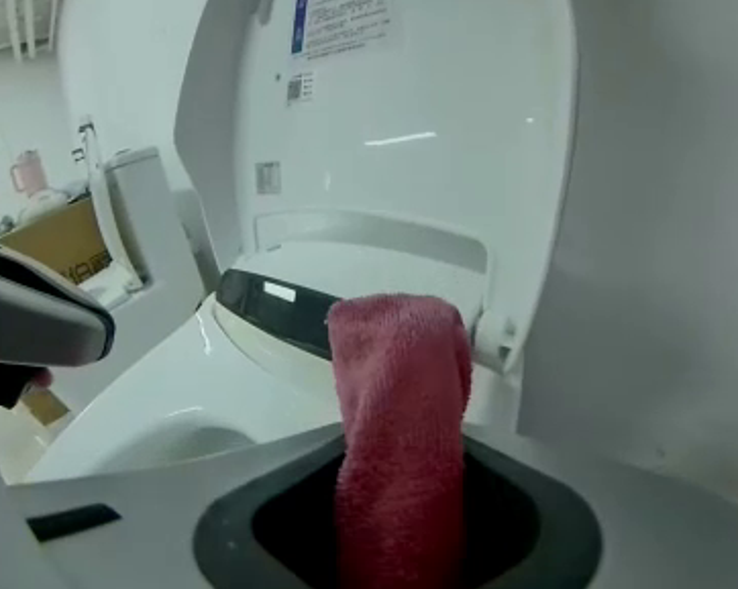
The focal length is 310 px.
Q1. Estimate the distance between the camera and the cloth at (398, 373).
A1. Approximately 8.2 cm.

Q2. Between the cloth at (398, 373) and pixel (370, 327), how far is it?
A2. Approximately 2.1 cm.

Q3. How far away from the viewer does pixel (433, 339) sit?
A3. Approximately 8.9 cm.

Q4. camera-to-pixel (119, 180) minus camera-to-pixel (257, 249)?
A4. Approximately 18.5 cm.

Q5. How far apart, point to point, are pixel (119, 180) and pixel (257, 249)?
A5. Approximately 51.6 cm.

